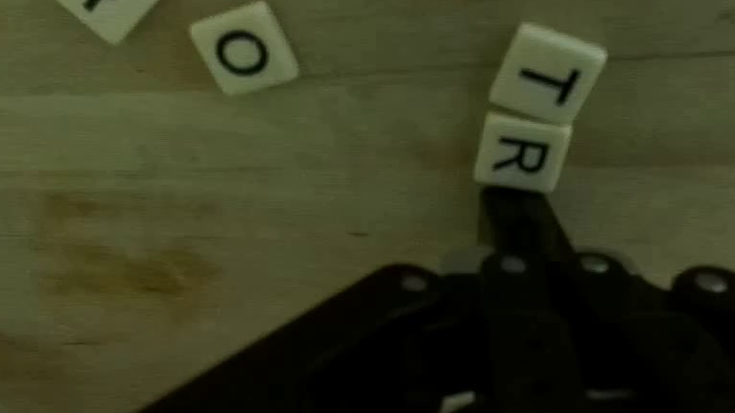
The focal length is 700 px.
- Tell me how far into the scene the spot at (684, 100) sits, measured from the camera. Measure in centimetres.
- 14.6 cm or so.
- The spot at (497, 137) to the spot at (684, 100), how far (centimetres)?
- They're about 4.0 cm apart.
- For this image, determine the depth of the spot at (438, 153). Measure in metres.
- I'd estimate 0.166 m.
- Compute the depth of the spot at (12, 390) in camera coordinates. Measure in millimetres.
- The depth is 268 mm.
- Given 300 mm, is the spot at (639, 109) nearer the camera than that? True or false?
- True
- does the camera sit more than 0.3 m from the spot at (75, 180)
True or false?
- False
